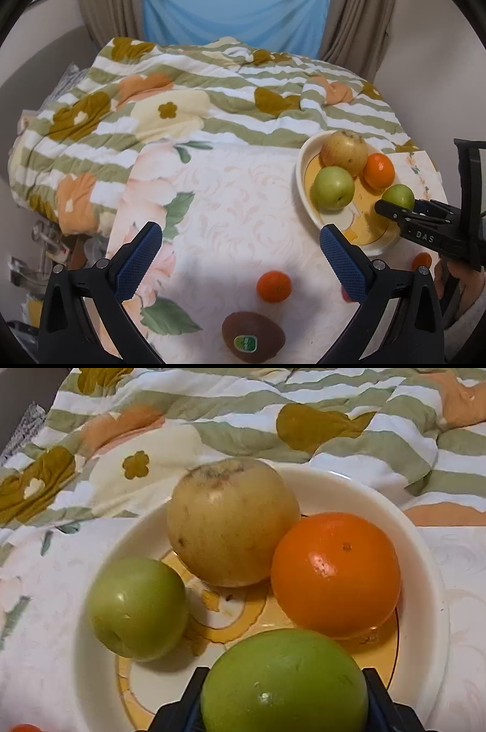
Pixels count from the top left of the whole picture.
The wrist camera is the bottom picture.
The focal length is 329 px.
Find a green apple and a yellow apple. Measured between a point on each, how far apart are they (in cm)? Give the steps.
Green apple: pixel (283, 707), depth: about 8.1 cm
Yellow apple: pixel (233, 520), depth: about 14.4 cm
Offset in the image plane: about 6.6 cm
Depth offset = 14.4 - 8.1 = 6.3 cm
Total distance = sqrt(offset in the image plane^2 + depth offset^2) = sqrt(6.6^2 + 6.3^2) = 9.1 cm
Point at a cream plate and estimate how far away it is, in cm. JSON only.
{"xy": [436, 603], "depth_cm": 13.0}
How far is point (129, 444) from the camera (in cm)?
60.6
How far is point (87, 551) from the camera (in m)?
0.25
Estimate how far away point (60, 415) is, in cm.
74.2
